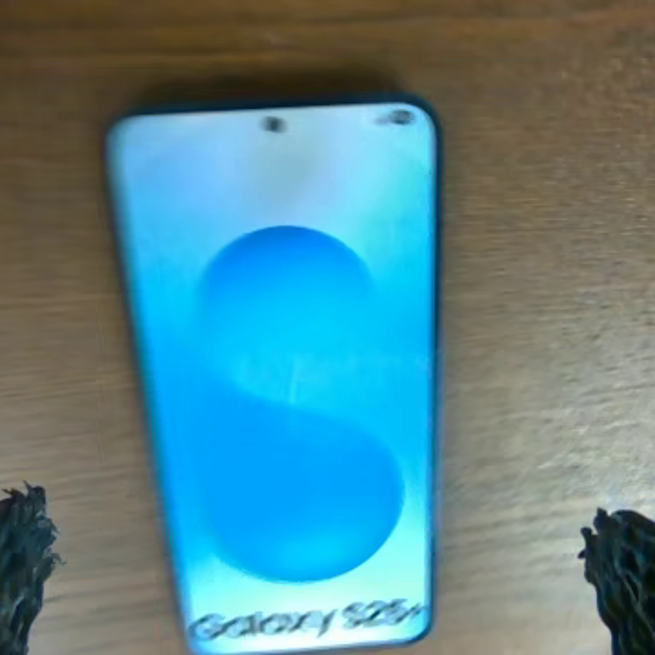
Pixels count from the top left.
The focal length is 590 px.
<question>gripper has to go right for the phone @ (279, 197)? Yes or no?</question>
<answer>no</answer>
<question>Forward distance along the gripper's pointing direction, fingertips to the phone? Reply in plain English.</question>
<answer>Moving straight along its axis, the tool tip reaches the level of the phone after 6.9 cm.</answer>
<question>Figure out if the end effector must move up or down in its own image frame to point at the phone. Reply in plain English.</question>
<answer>In the wrist camera frame, the gripper points at the phone by going up.</answer>
